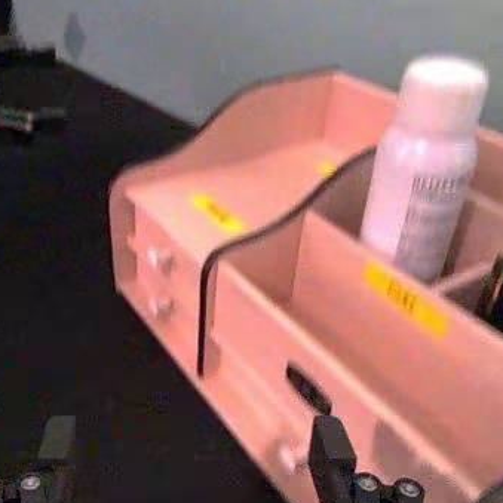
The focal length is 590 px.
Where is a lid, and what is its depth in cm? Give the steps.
Pixel: (442, 94)
Edges: (436, 135), (448, 55)
Span in the image = √((448 − 436)² + (135 − 55)²) = 81 px
True span ≈ 3.7 cm
Depth = focal length × true span / span in the image = 590 × 3.7 / 81 = 27.0 cm
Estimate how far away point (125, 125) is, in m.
0.709
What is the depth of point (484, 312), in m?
0.257
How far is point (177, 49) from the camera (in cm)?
69.3
